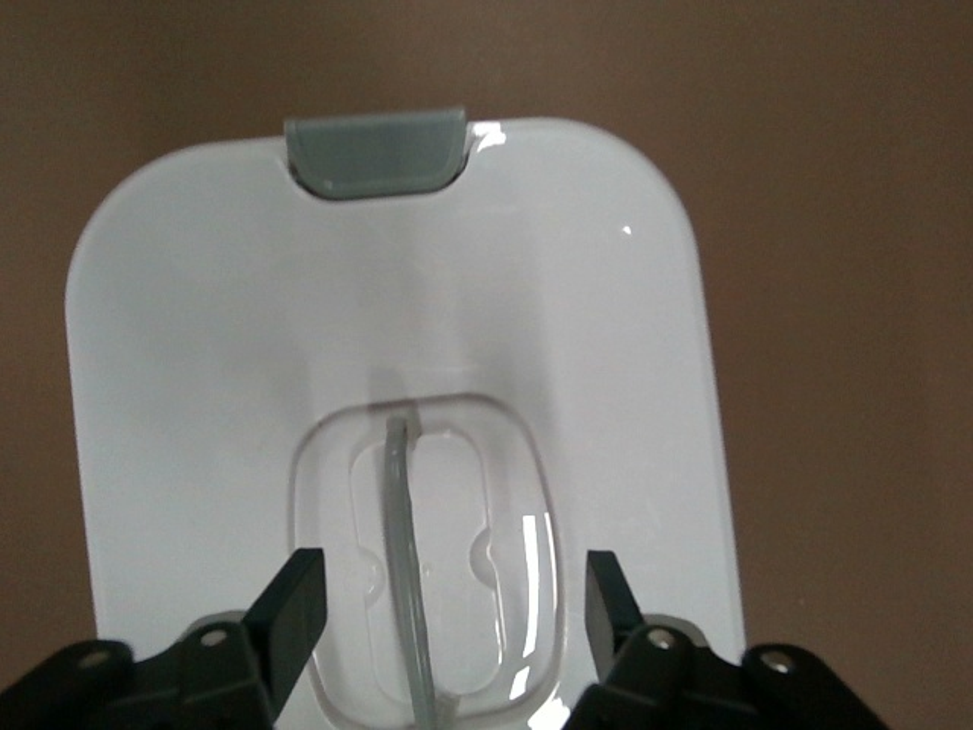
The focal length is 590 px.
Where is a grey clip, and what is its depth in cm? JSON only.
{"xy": [373, 155], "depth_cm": 21.2}
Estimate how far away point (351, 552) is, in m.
0.217
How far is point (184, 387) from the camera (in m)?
0.211
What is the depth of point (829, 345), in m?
0.389
